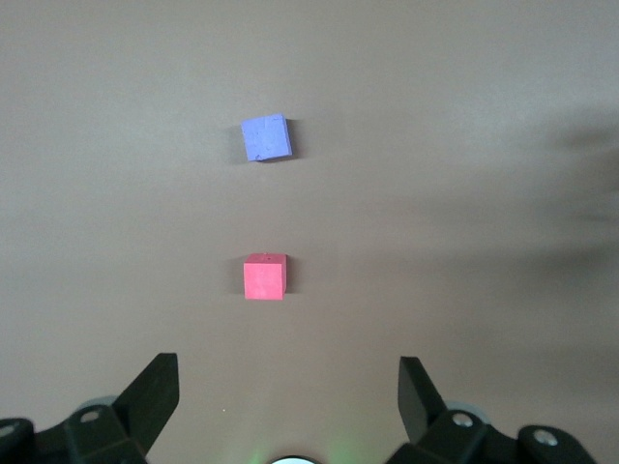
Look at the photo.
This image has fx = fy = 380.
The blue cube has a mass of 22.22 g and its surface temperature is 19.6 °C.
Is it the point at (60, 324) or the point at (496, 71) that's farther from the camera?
the point at (60, 324)
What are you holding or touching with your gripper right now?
Nothing
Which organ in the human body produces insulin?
The pancreas
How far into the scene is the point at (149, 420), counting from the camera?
0.125 metres
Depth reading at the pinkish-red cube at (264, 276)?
0.583 metres
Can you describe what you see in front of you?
I see a plain greyish surface with a blue cube farther away and a pink cube closer to me. My two black gripper fingers reach in from the lower corners, spread apart and empty. There are blurry dark shadows or reflections on the right side and a bright rounded shape at the bottom edge.
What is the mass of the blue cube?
22.22 g
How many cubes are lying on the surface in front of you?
Two cubes
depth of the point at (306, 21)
0.559 metres
